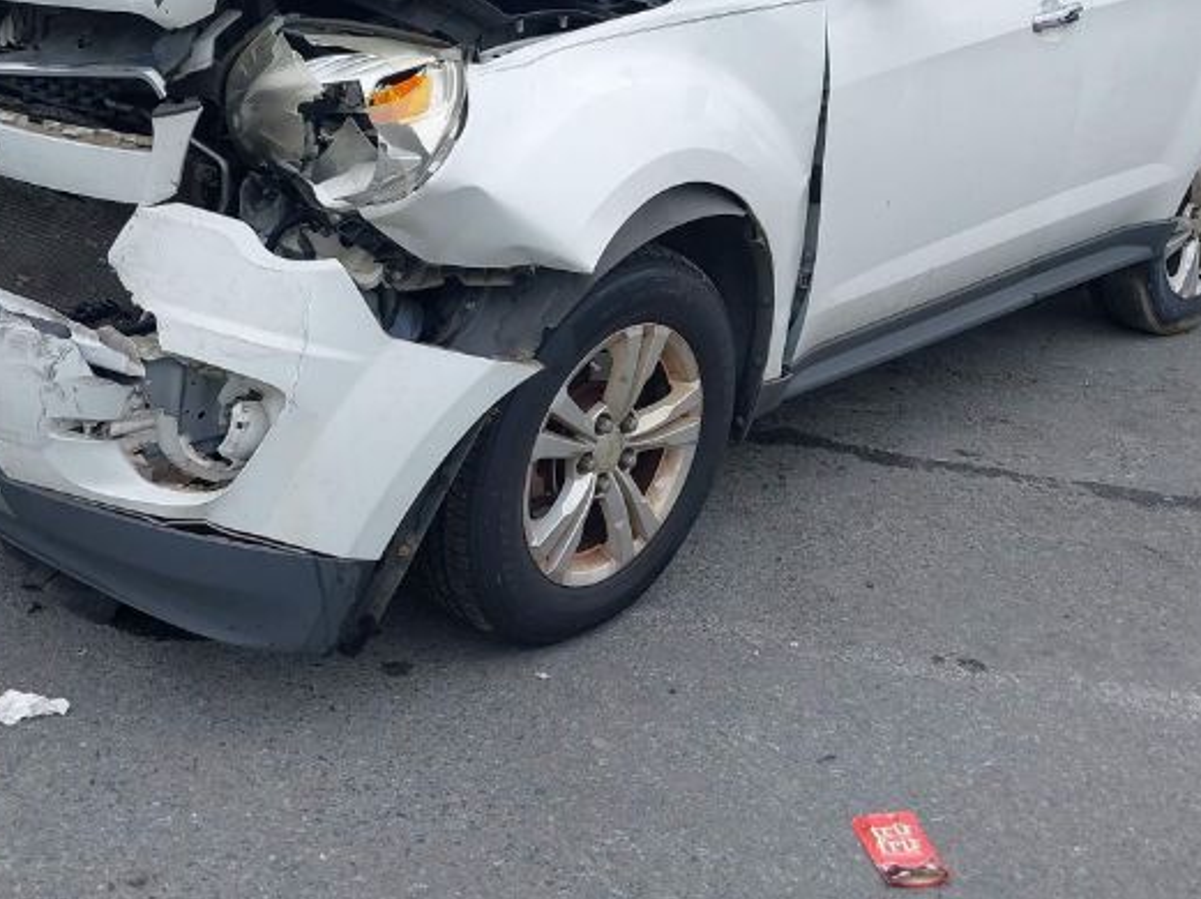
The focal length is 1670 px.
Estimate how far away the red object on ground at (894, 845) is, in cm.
285.0
